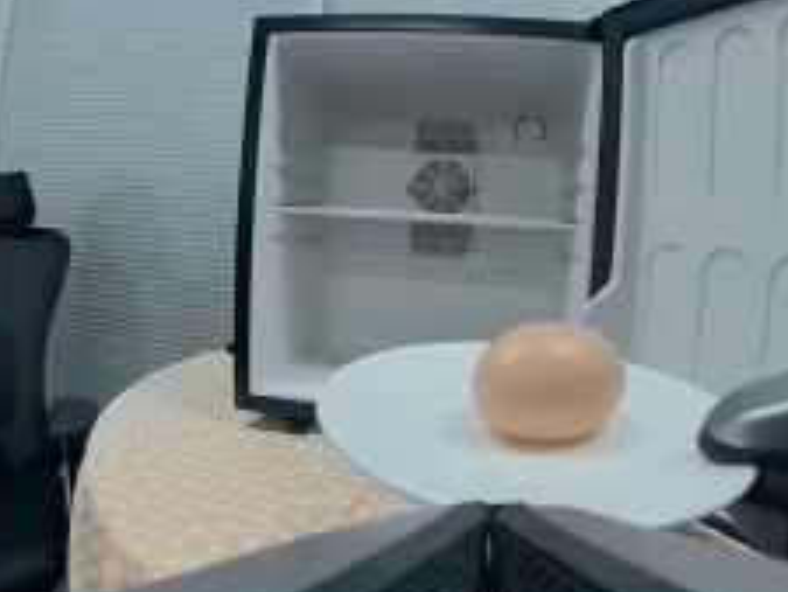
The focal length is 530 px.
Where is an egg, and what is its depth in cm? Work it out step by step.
Pixel: (551, 387)
Opposite edges: (474, 383), (625, 383)
Size in the image = 625 - 474 = 151 px
Real size ≈ 4.9 cm
Depth = focal length * real size / size in the image = 530 * 4.9 / 151 = 17.2 cm
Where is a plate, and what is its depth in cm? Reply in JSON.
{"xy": [397, 411], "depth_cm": 17.1}
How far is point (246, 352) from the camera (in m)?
0.572
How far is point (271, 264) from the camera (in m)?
0.598
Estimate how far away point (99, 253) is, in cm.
134.2
